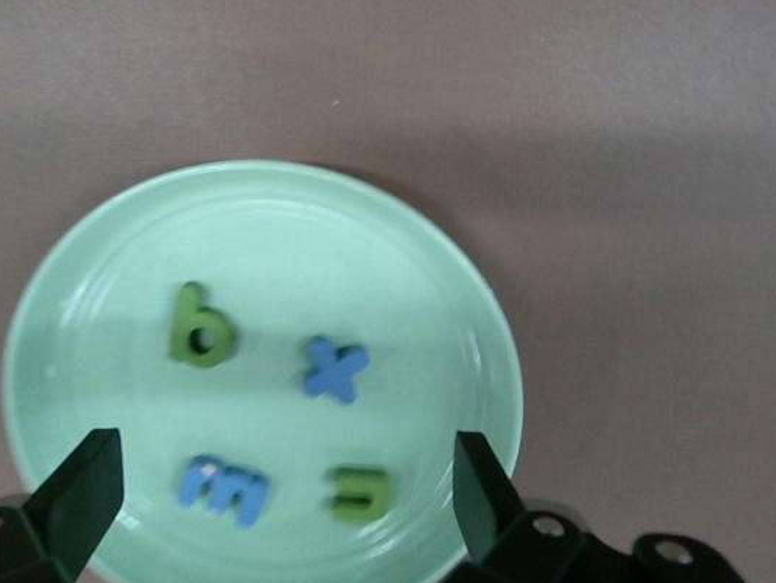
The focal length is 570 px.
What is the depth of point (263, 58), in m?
0.213
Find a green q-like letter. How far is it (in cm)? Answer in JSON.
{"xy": [201, 326], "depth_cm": 22.5}
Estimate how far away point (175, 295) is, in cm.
23.1
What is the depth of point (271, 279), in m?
0.227
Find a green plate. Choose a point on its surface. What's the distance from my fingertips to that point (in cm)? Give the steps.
Where the fingertips would meet: pixel (287, 462), depth ~ 16.4 cm
Green plate: pixel (291, 228), depth ~ 22.0 cm
Forward = object depth - fingertip depth = 22.0 - 16.4 = 5.6 cm
Right of the fingertips ~ -0.2 cm
Down from the fingertips ~ -7.0 cm
Straight-line distance = sqrt(forward**2 + right**2 + down**2) = sqrt(5.6**2 + (-0.2)**2 + (-7.0)**2) = 9.0 cm
